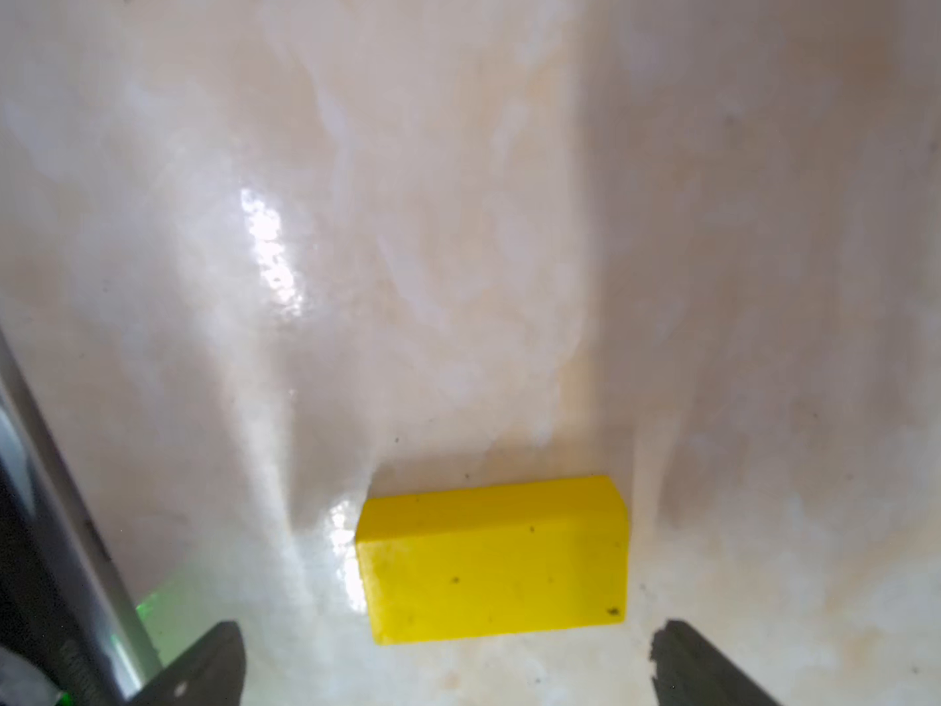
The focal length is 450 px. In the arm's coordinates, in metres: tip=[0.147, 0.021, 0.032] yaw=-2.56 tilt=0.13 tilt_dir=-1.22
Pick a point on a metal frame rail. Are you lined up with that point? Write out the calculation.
Metal frame rail: at (9, 385)
Going straight down, the gripper lands at: (444, 612)
Error right in the picture ≈ -0.100 m
Error up in the picture ≈ 0.047 m
Picture right, in the arm's axes = (cos(yaw), sin(yaw)) = (cos(-2.56), sin(-2.56)) = (-0.836, -0.549)
Picture up, in the arm's axes = (-sin(yaw), cos(yaw)) = (0.549, -0.836)
Move = error right * picture right + error up * picture up = -0.100 * (-0.836, -0.549) + 0.047 * (0.549, -0.836) = (0.109, 0.016) m
Target = tip + move = (0.147, 0.021) + (0.109, 0.016) = (0.256, 0.037) m
Distance to move = sqrt(0.109^2 + 0.016^2) = 0.110 m
Lined up (within 0.02 m)? 0.110 >= 0.02, so no
